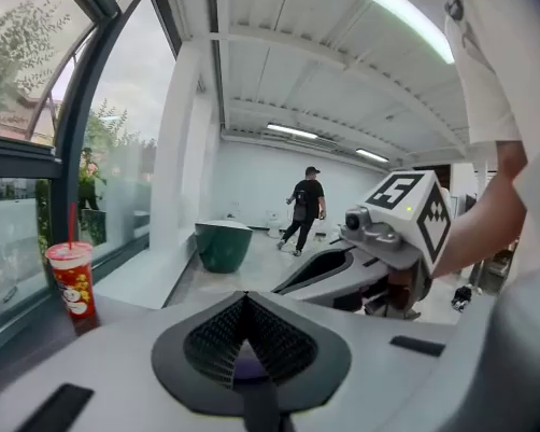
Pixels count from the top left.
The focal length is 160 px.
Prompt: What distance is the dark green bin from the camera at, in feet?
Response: 5.9 ft

